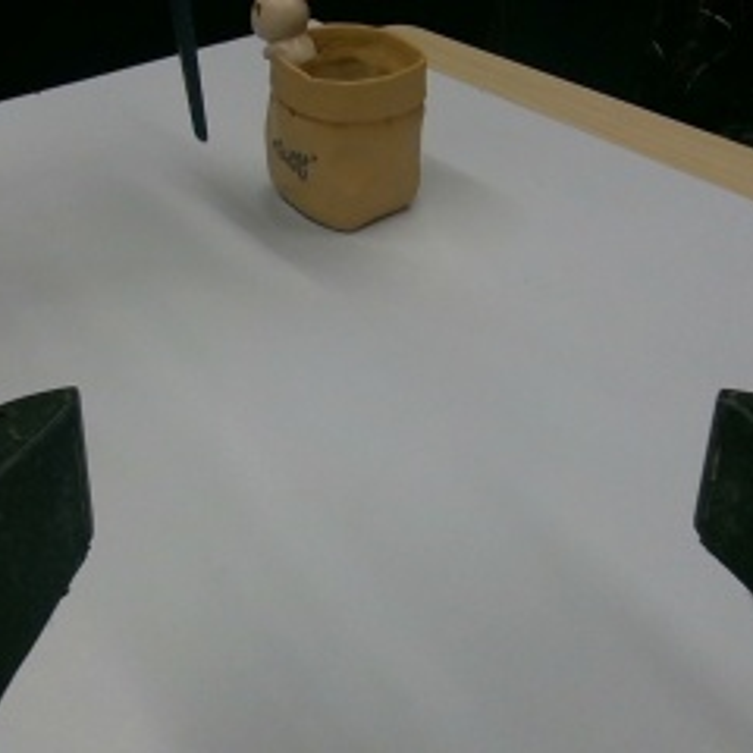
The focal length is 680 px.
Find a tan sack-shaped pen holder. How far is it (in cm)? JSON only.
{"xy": [346, 98], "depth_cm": 29.6}
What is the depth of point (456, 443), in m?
0.245
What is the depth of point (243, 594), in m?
0.206
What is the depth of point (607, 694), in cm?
18.1
